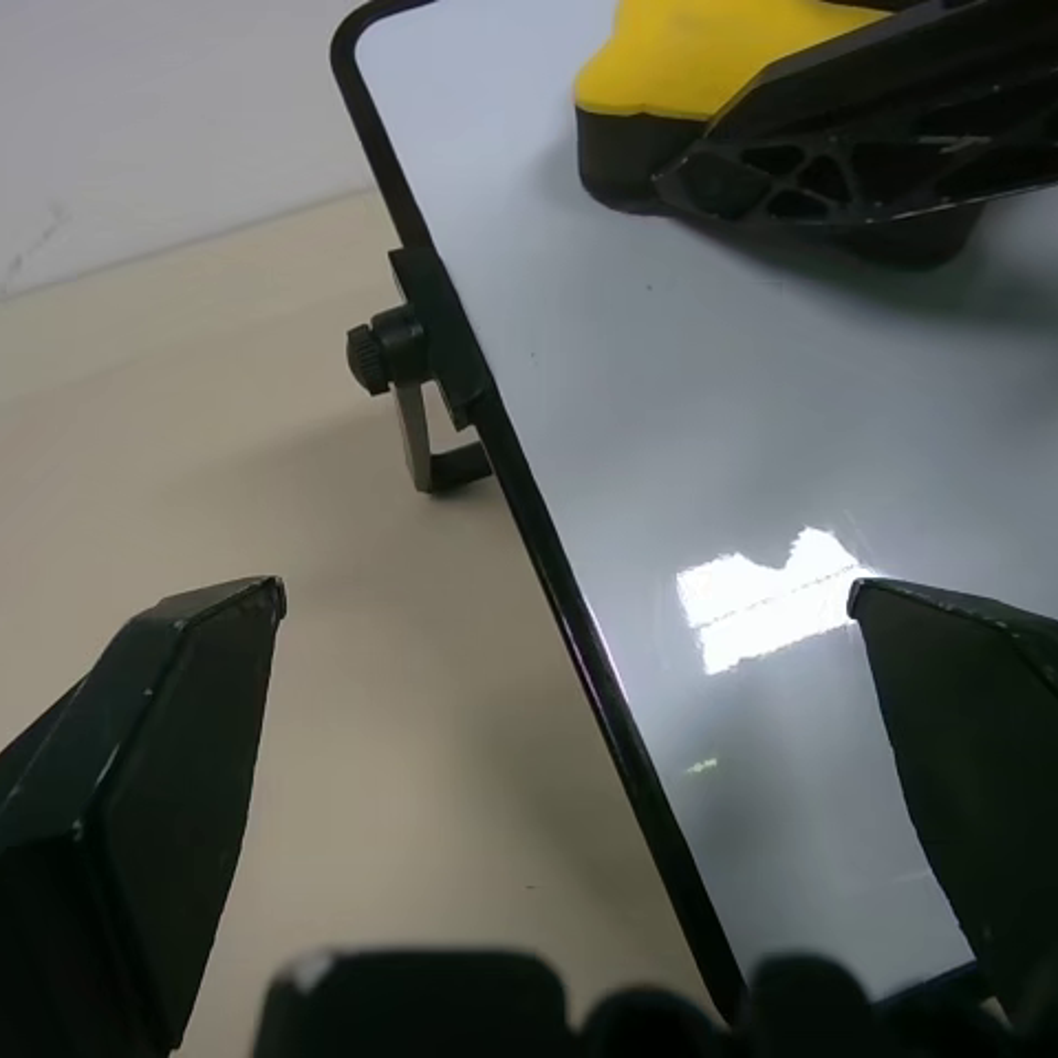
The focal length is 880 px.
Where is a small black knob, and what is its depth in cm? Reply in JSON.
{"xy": [364, 351], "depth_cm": 14.2}
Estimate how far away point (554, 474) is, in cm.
13.6
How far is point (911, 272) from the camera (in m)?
0.149
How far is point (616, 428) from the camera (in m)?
0.139
